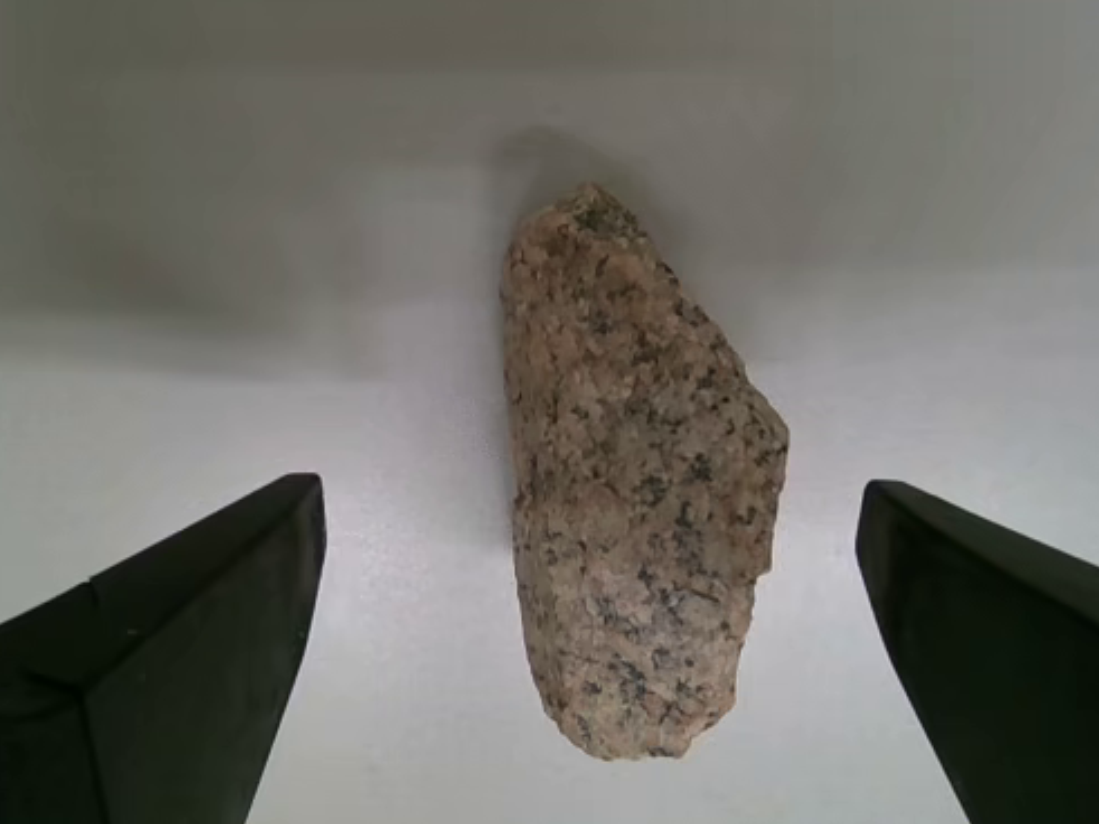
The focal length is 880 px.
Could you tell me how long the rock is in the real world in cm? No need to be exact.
Approximately 7 centimetres.
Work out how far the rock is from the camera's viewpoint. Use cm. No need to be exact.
Looks like 11 centimetres.
